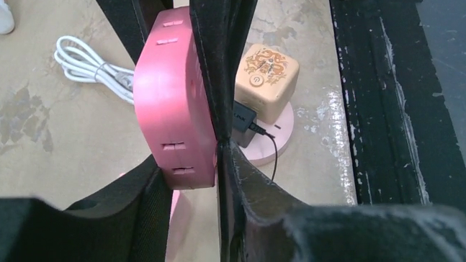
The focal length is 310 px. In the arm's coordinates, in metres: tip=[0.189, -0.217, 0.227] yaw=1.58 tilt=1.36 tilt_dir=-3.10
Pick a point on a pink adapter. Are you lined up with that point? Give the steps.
Pink adapter: pixel (169, 86)
Going straight down, the gripper lands at: (199, 142)
Error right in the image ~ 0.003 m
Error up in the image ~ -0.007 m (measured in the arm's xy plane; from this camera angle, the point appears above the landing spot)
Image right, in the arm's axes = (cos(yaw), sin(yaw)) = (cos(1.58), sin(1.58)) = (-0.009, 1.000)
Image up, in the arm's axes = (-sin(yaw), cos(yaw)) = (-1.000, -0.009)
Move = error right * image right + error up * image up = 0.003 * (-0.009, 1.000) + (-0.007) * (-1.000, -0.009) = (0.007, 0.003) m
Goal = tip + move = (0.189, -0.217) + (0.007, 0.003) = (0.196, -0.214) m
Distance to move = sqrt(0.007**2 + 0.003**2) = 0.008 m
Lined up (within 0.02 m)? 0.008 < 0.02, so yes
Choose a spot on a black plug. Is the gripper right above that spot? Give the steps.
Black plug: pixel (243, 127)
Going straight down, the gripper lands at: (199, 142)
Error right in the image ~ 0.016 m
Error up in the image ~ 0.067 m
Image right, in the arm's axes = (cos(yaw), sin(yaw)) = (cos(1.58), sin(1.58)) = (-0.009, 1.000)
Image up, in the arm's axes = (-sin(yaw), cos(yaw)) = (-1.000, -0.009)
Move = error right * image right + error up * image up = 0.016 * (-0.009, 1.000) + 0.067 * (-1.000, -0.009) = (-0.067, 0.015) m
Goal = tip + move = (0.189, -0.217) + (-0.067, 0.015) = (0.122, -0.202) m
Distance to move = sqrt((-0.067)**2 + 0.015**2) = 0.069 m
Lined up (within 0.02 m)? 0.069 >= 0.02, so no
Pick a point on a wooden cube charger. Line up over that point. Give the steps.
Wooden cube charger: pixel (267, 77)
Going straight down, the gripper lands at: (199, 142)
Error right in the image ~ 0.042 m
Error up in the image ~ 0.112 m
Image right, in the arm's axes = (cos(yaw), sin(yaw)) = (cos(1.58), sin(1.58)) = (-0.009, 1.000)
Image up, in the arm's axes = (-sin(yaw), cos(yaw)) = (-1.000, -0.009)
Move = error right * image right + error up * image up = 0.042 * (-0.009, 1.000) + 0.112 * (-1.000, -0.009) = (-0.112, 0.041) m
Goal = tip + move = (0.189, -0.217) + (-0.112, 0.041) = (0.077, -0.176) m
Distance to move = sqrt((-0.112)**2 + 0.041**2) = 0.119 m
Lined up to begin with (within 0.02 m)? 0.119 >= 0.02, so no
